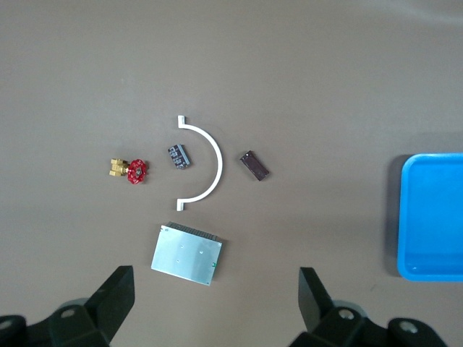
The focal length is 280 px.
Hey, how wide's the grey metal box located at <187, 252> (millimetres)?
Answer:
130 millimetres or so.
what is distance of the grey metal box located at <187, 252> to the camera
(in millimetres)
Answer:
It's about 577 millimetres away.
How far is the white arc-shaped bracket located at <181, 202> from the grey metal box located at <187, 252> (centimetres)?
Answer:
roughly 10.5 centimetres
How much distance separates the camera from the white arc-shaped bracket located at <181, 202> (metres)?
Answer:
0.583 metres.
